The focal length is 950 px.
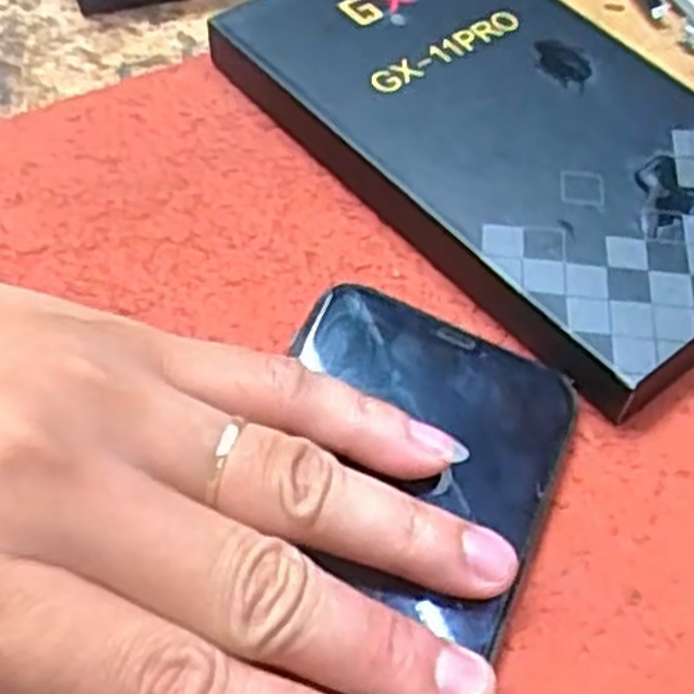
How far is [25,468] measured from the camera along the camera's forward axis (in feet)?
0.55

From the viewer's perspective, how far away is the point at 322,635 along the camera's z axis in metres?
0.17

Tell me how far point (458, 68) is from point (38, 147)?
12.6cm

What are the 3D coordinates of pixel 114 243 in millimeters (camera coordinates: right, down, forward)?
(-64, -28, 268)

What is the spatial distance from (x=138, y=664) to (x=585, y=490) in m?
0.11

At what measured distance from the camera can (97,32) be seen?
32.2 centimetres

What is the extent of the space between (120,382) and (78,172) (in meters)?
0.11

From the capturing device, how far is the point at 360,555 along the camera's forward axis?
0.19m

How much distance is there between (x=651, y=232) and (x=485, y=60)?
0.08 meters

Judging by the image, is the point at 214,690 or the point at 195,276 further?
the point at 195,276

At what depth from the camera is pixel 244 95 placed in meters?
0.29

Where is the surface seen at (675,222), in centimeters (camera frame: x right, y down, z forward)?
(8.6, -3.3, 24.5)

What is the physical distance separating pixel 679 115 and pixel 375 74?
0.09 metres

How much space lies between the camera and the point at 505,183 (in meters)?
0.25

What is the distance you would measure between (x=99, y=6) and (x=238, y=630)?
0.23 meters

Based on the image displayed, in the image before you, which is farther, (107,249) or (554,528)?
(107,249)

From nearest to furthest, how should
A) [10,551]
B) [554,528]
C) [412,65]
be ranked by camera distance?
[10,551], [554,528], [412,65]

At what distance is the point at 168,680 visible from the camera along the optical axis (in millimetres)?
166

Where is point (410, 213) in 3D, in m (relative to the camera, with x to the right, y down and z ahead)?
(0.017, -0.036, 0.258)

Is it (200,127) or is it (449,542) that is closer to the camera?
(449,542)

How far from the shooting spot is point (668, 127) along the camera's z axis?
266 mm

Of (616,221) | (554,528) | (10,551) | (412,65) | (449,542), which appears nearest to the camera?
(10,551)

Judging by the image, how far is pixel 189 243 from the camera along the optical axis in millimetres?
267
